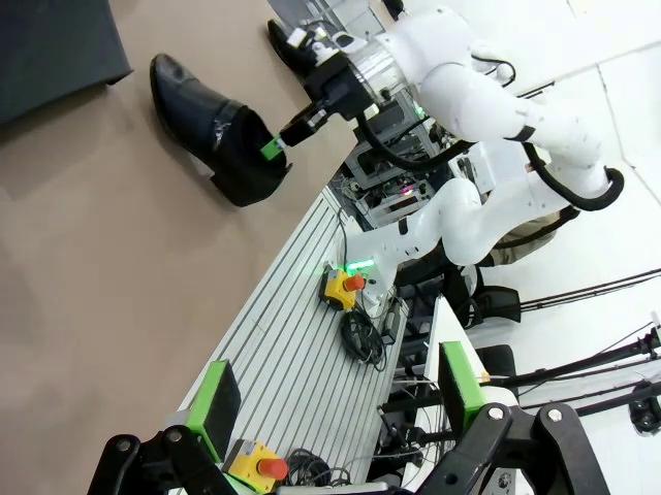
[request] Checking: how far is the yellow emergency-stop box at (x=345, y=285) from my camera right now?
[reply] approximately 91.0 cm
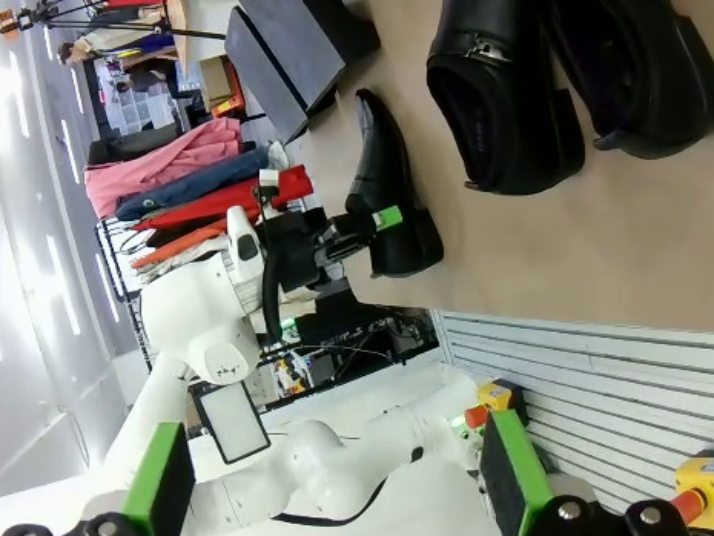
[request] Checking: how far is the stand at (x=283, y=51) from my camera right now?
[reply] approximately 83.6 cm
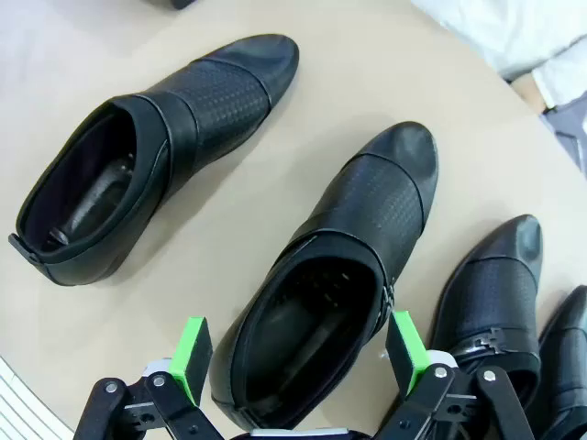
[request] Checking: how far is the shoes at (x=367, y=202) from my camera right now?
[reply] approximately 21.7 cm
